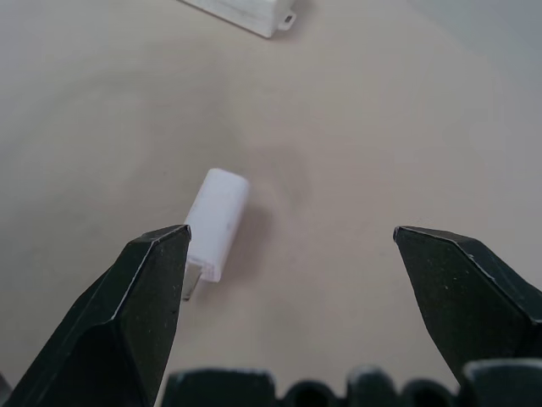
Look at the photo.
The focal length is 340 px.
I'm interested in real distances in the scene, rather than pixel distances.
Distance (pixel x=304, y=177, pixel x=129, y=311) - 15.7 centimeters
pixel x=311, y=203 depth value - 19.9 centimeters
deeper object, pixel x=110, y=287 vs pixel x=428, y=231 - pixel x=428, y=231
